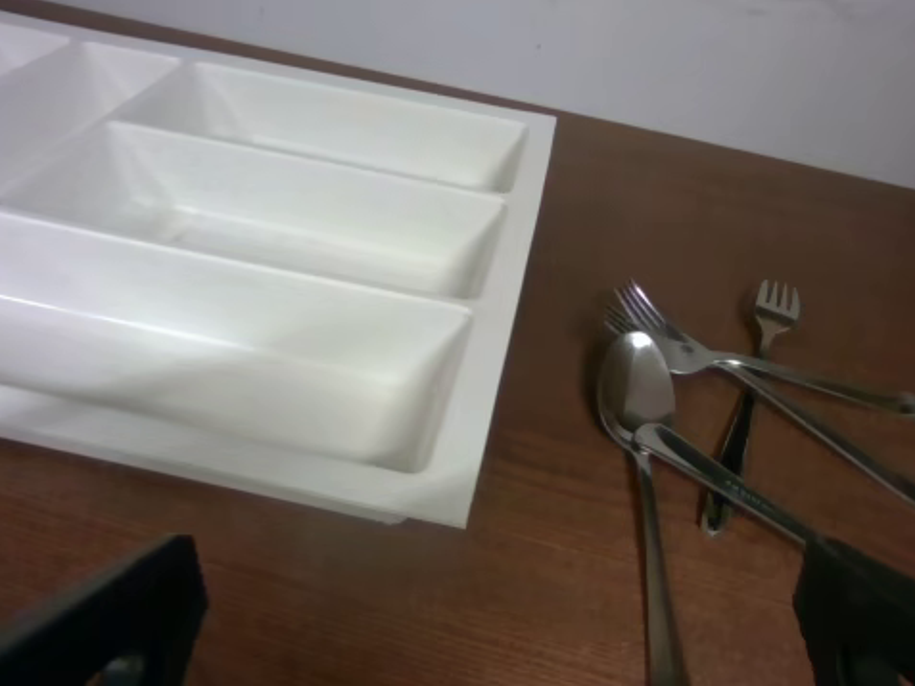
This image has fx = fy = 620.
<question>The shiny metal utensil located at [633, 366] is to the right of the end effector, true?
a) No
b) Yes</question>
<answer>b) Yes</answer>
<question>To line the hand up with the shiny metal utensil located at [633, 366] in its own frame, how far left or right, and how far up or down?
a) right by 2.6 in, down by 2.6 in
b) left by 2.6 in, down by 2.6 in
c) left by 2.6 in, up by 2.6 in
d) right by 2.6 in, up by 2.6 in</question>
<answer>a) right by 2.6 in, down by 2.6 in</answer>
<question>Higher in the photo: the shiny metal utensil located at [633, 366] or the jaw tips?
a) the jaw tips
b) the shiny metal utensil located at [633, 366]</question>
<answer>b) the shiny metal utensil located at [633, 366]</answer>
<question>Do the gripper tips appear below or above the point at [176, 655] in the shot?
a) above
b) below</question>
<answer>a) above</answer>
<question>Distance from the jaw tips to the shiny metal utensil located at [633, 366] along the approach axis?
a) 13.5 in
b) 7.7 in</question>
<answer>b) 7.7 in</answer>
